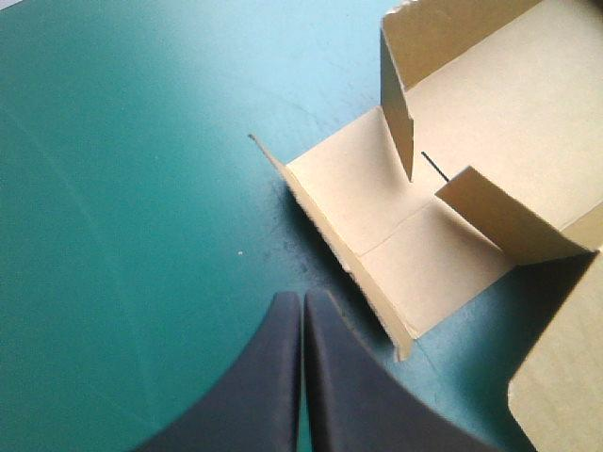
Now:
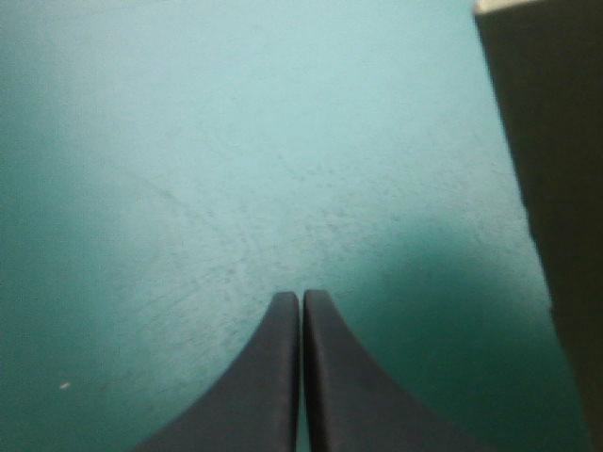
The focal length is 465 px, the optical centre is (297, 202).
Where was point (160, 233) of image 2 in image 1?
[296, 139]
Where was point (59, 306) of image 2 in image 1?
[229, 198]
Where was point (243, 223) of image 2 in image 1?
[364, 125]
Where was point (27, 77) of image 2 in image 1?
[184, 26]
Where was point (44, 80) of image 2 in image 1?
[196, 26]
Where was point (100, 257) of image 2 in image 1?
[253, 161]
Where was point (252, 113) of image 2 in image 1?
[366, 26]
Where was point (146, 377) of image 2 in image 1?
[296, 248]
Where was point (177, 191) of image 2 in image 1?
[307, 104]
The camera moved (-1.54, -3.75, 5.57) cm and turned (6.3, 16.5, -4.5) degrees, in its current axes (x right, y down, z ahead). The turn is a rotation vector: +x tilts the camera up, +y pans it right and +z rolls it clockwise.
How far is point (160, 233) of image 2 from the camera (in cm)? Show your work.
Match in image 1: (296, 139)
Lens distortion: small
Corrected for the turn = (296, 139) rotated by (-6.3, -16.5, 4.5) degrees = (162, 184)
Parallax in y = 184 − 233 = -49 px
Pixels from centre = 184 − 202 = -18 px
Depth = (focal length × move down − pixels from centre × move ahead) ÷ parallax = (465 × (-3.75) − (-18) × 5.57) ÷ (-49) = (-1743.75 − (-100.26)) ÷ (-49) = -1643.49 ÷ (-49) = 33.5 cm
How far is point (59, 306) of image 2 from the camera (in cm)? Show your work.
Match in image 1: (229, 198)
Lens distortion: small
Corrected for the turn = (229, 198) rotated by (-6.3, -16.5, 4.5) degrees = (80, 240)
Parallax in y = 240 − 306 = -66 px
Pixels from centre = 240 − 202 = 38 px
Depth = (focal length × move down − pixels from centre × move ahead) ÷ parallax = (465 × (-3.75) − 38 × 5.57) ÷ (-66) = (-1743.75 − 211.66) ÷ (-66) = -1955.41 ÷ (-66) = 29.6 cm
